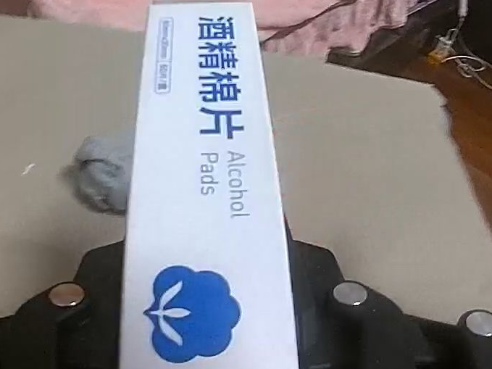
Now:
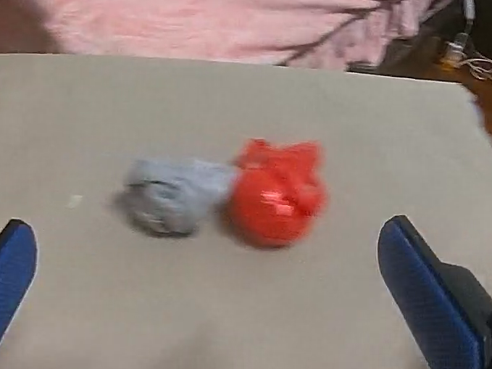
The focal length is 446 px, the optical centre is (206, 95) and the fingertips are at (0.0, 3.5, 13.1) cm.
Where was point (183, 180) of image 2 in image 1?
[126, 160]
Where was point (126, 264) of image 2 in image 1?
[67, 236]
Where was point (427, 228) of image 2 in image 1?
[373, 230]
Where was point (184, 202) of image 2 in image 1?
[125, 182]
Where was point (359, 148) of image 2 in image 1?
[318, 142]
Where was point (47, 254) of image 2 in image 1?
out of view
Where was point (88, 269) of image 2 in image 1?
[31, 238]
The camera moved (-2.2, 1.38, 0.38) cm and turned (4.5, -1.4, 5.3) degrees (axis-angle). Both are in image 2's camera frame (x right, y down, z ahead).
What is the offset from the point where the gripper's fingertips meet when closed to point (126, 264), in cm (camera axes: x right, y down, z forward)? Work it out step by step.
In image 1: (67, 236)
Lens distortion: too large to triangulate
Depth ≈ 25.2 cm
Right of the camera ≈ -4.8 cm
Down from the camera ≈ 10.1 cm
Offset = (right, down, depth) − fingertips = (-4.8, 10.1, 25.2) − (0.0, 3.5, 13.1) = (-4.8, 6.6, 12.1) cm
Between the fingers? no
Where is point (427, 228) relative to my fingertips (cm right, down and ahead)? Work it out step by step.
In image 1: (373, 230)
Lens distortion: too large to triangulate
Depth ≈ 28.0 cm
Right of the camera ≈ 15.8 cm
Down from the camera ≈ 9.5 cm
Offset = (right, down, depth) − fingertips = (15.8, 9.5, 28.0) − (0.0, 3.5, 13.1) = (15.8, 6.0, 14.9) cm
Between the fingers? no
